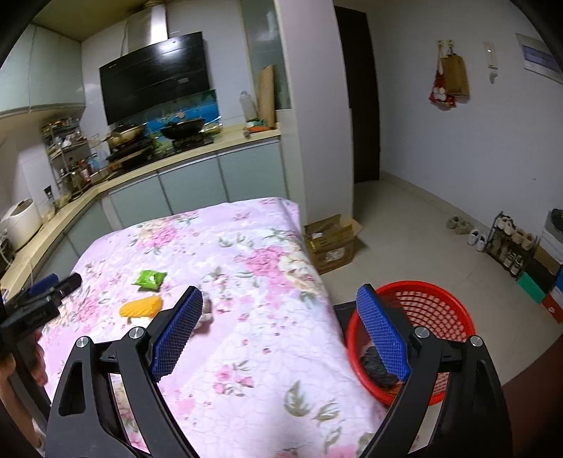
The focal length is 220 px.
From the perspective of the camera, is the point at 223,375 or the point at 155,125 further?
the point at 155,125

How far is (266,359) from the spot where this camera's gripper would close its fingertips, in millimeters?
151

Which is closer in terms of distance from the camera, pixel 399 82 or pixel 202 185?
pixel 202 185

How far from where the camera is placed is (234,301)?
0.311 m

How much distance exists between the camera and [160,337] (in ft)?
0.230

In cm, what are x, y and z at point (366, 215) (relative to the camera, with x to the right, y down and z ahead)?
(73.0, -13.6, 171.7)

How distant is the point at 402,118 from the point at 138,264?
235.4 centimetres

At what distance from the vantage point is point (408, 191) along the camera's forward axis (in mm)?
1982

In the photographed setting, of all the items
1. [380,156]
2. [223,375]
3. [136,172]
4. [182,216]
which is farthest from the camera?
[380,156]

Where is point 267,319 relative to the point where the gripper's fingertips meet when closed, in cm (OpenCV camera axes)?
(-1.8, 8.3, 14.7)

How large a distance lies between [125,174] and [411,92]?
2.397 meters

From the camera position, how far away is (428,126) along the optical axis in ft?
4.781

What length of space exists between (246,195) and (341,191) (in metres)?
0.577

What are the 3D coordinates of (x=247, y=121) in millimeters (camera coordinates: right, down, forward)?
(-247, -852, 1515)

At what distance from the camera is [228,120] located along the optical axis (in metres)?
1.544

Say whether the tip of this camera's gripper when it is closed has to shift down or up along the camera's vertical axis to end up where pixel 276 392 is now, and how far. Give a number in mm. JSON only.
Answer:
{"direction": "down", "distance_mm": 139}

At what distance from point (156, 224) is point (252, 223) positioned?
11.79 inches

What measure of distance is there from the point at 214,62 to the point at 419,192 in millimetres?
2227

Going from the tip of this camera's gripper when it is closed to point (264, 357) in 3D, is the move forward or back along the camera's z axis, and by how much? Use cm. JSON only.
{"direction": "forward", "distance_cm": 9.9}

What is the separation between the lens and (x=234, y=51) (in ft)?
4.075

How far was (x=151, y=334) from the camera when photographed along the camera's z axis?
7.1cm

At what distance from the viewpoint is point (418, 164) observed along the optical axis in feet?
5.783

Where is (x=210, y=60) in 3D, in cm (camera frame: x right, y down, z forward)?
(-53.5, -131.8, 122.8)

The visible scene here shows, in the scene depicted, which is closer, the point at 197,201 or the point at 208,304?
the point at 208,304

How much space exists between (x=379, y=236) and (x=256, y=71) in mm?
1509

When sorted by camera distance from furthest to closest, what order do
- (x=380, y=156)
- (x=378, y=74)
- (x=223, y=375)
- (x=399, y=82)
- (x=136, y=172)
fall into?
(x=380, y=156) → (x=378, y=74) → (x=399, y=82) → (x=136, y=172) → (x=223, y=375)

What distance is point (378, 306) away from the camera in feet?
0.290
